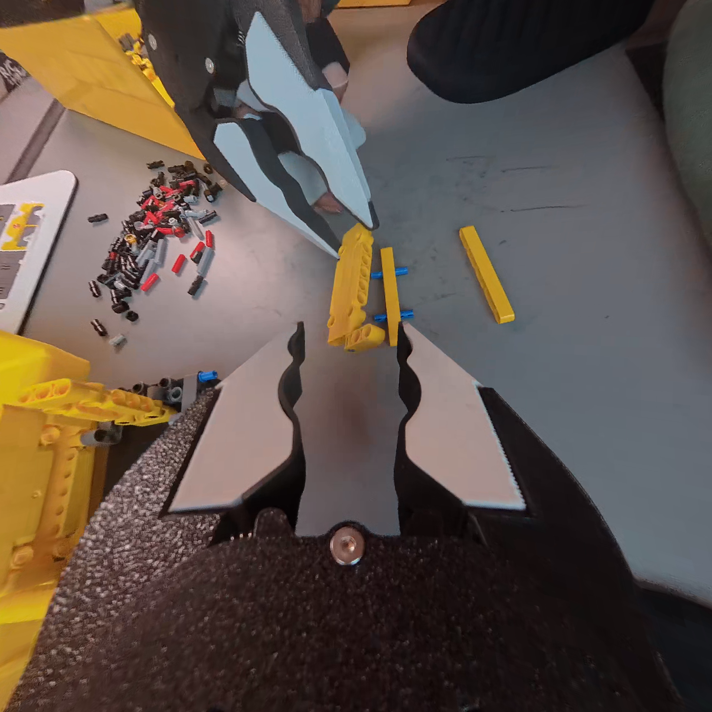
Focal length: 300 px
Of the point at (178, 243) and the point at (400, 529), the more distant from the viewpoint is the point at (178, 243).
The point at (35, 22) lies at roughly 12.1 centimetres from the camera.
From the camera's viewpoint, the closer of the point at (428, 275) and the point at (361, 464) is the point at (361, 464).
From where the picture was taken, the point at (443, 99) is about 25.3 centimetres away.
